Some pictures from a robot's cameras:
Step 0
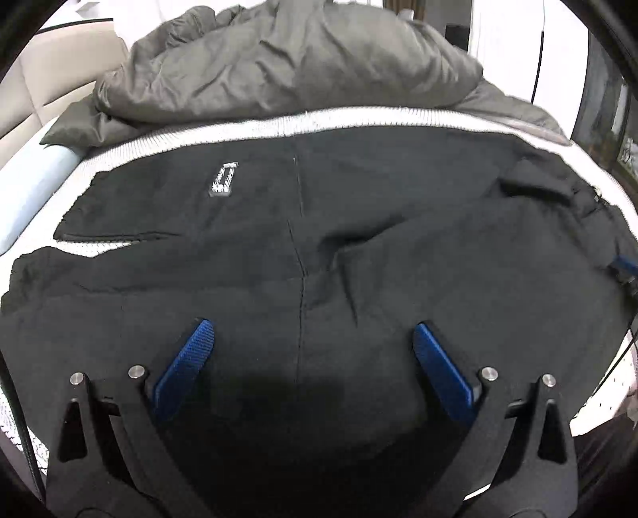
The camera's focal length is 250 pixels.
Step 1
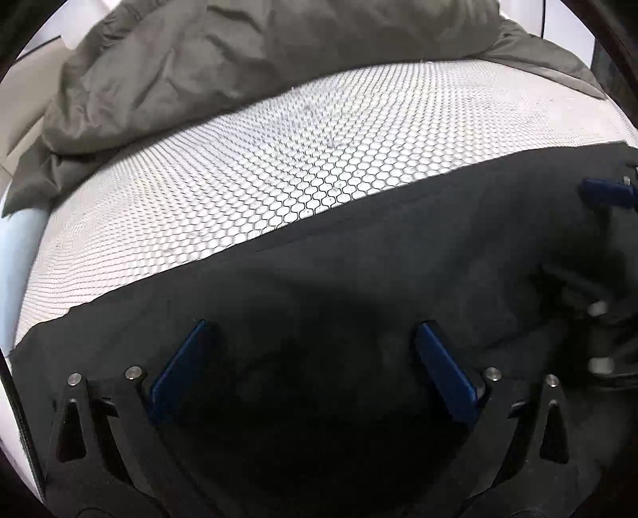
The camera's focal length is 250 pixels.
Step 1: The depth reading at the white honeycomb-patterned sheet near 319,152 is 21 cm.
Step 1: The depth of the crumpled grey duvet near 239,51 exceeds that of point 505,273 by 12 cm.
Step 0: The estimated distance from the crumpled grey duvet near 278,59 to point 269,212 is 40 cm.
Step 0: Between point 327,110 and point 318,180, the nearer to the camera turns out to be point 318,180.
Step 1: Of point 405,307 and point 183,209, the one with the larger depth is point 183,209.
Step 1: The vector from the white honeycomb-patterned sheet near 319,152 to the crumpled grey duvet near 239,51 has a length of 21 cm.
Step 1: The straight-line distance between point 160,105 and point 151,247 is 24 cm.
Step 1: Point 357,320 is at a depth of 12 cm.
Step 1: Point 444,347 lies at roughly 8 cm from the camera.
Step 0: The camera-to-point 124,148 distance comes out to 42 cm.
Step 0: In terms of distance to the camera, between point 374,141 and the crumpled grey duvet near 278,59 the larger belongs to the crumpled grey duvet near 278,59.
